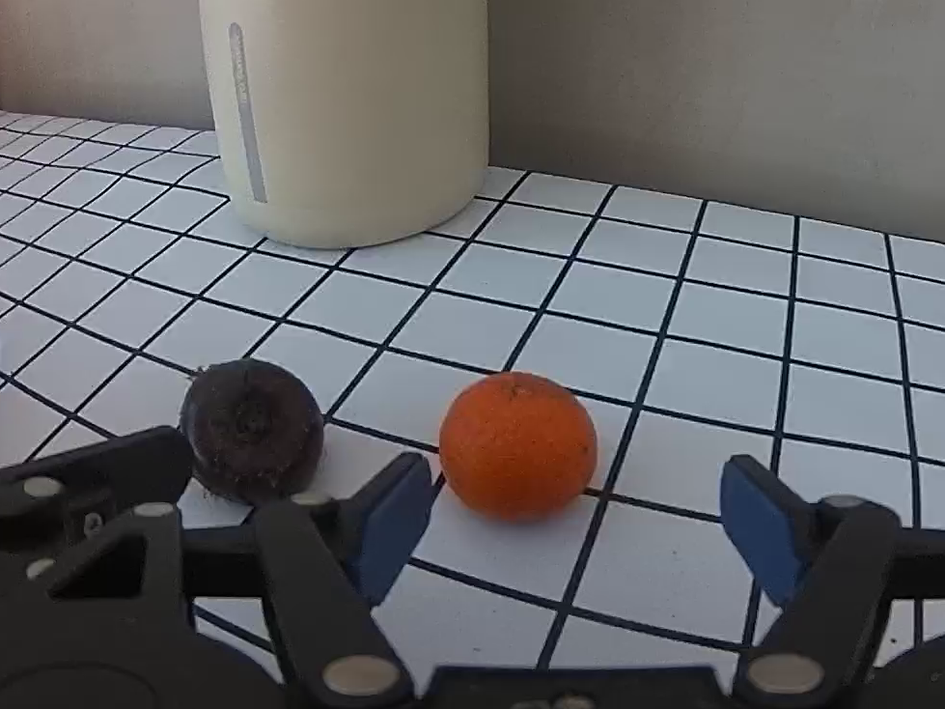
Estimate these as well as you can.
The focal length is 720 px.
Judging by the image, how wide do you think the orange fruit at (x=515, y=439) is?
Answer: Roughly 4.1 cm
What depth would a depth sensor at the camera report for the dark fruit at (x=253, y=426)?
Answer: Roughly 18.3 cm
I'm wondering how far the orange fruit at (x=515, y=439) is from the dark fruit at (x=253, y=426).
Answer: Roughly 7.4 cm
